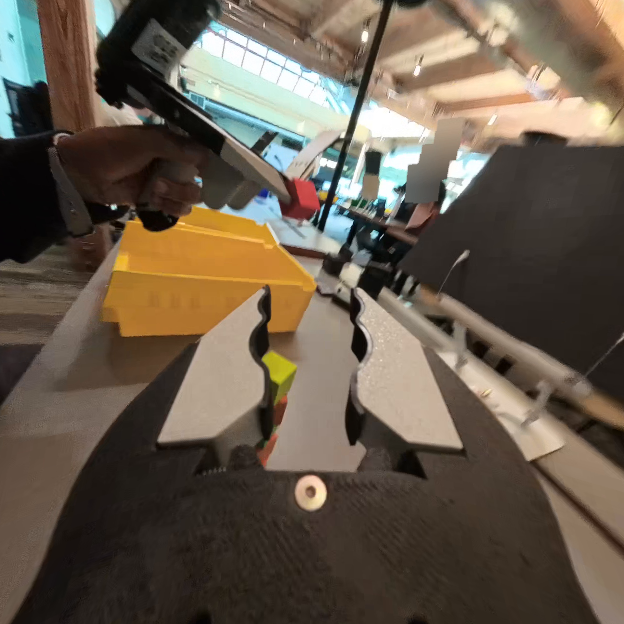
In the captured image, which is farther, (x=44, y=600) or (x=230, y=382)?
(x=230, y=382)

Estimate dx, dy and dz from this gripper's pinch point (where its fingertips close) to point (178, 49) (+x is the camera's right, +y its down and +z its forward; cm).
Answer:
(-11.4, -21.0, 7.1)

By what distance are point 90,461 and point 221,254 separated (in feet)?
1.732

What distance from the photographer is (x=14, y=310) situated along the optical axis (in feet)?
4.223

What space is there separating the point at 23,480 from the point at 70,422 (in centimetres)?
5.1

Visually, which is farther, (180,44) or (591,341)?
(591,341)

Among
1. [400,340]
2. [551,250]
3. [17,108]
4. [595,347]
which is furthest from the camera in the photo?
[17,108]

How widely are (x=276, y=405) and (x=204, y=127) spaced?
216 millimetres

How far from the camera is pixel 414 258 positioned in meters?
0.515

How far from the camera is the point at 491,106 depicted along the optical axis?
16.048 ft

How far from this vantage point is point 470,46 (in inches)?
158.30

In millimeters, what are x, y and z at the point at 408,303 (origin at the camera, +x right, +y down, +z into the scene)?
(1096, -101, 2967)

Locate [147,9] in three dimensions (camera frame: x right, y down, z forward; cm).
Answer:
(-12.2, -22.4, 19.4)

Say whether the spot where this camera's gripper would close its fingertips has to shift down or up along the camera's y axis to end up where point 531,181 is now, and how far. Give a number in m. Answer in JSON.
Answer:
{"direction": "up", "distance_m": 0.192}

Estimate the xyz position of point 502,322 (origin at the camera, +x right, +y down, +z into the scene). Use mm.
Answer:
(266, 14, 364)

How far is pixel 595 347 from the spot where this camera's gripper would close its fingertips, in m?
0.350

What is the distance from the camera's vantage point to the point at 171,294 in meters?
0.337

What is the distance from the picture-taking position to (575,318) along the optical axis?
314 mm

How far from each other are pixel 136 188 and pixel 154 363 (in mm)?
200

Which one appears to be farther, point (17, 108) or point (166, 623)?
point (17, 108)

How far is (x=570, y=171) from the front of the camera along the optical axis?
379 mm

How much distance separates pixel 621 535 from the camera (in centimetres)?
30.3

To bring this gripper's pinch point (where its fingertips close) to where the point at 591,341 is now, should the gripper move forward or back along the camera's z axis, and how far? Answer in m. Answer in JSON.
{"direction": "forward", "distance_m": 0.144}

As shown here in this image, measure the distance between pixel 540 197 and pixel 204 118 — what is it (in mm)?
470

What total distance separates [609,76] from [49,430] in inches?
199.80

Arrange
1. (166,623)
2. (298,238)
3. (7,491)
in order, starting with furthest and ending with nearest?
(298,238), (7,491), (166,623)

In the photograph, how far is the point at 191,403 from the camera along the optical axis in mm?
71
